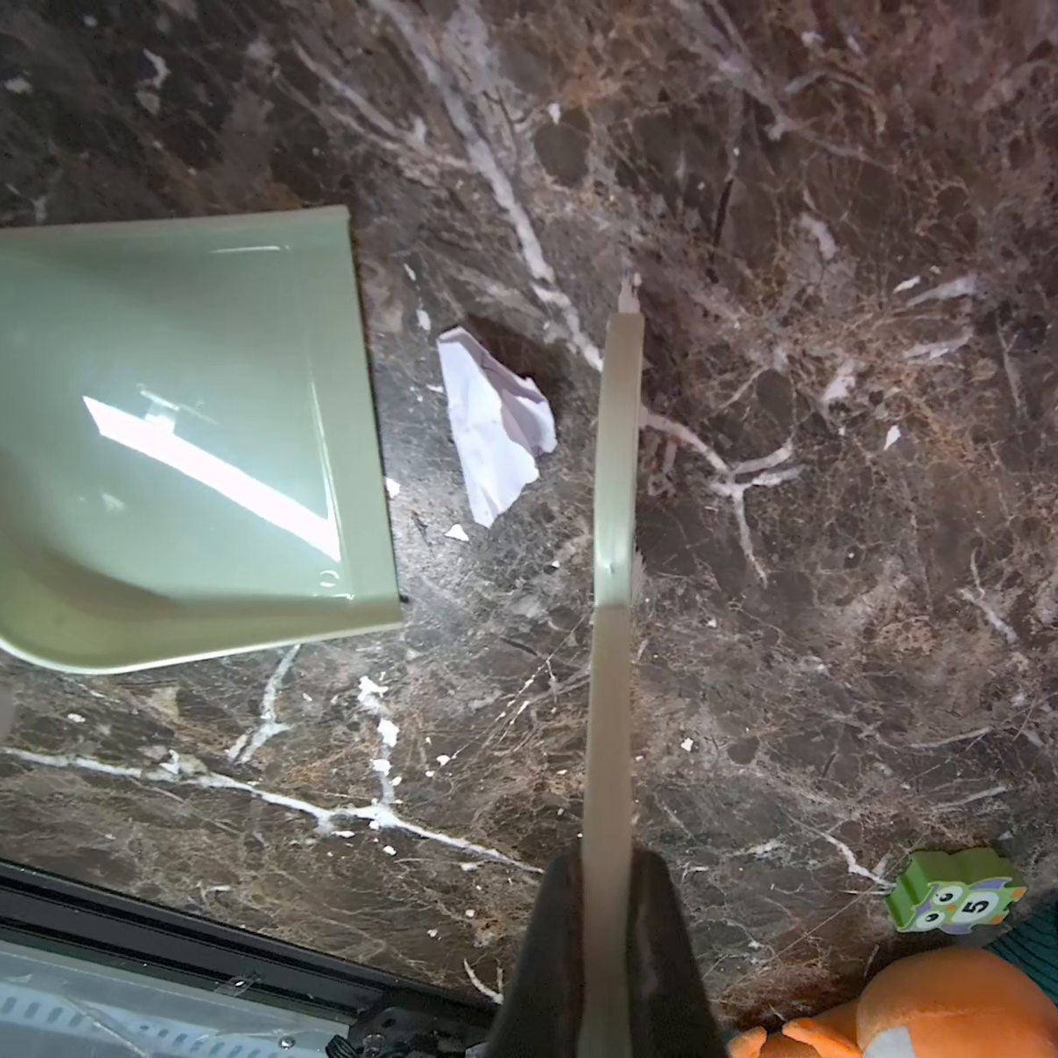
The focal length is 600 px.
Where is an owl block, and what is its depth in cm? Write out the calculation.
Location: (954, 890)
Opposite edges: (889, 895), (1025, 888)
Apparent span = √((1025 - 889)² + (895 - 888)²) = 136 px
True span ≈ 7.7 cm
Depth = focal length × true span / apparent span = 600 × 7.7 / 136 = 34.0 cm
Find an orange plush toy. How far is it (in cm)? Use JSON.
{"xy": [949, 1004], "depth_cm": 34.6}
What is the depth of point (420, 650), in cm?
24.3
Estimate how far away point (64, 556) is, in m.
0.202
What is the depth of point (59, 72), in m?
0.147
